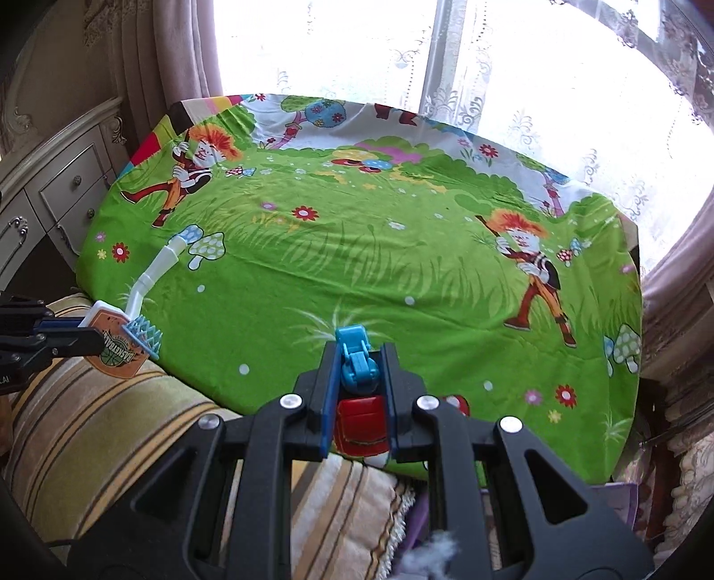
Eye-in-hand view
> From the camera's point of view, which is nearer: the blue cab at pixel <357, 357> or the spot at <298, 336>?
The blue cab at pixel <357, 357>
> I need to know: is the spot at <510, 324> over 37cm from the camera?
No
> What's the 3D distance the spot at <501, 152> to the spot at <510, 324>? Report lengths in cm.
44.3cm
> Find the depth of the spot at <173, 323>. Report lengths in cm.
24.2cm
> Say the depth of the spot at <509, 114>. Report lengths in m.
0.501m
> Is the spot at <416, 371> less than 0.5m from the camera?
Yes
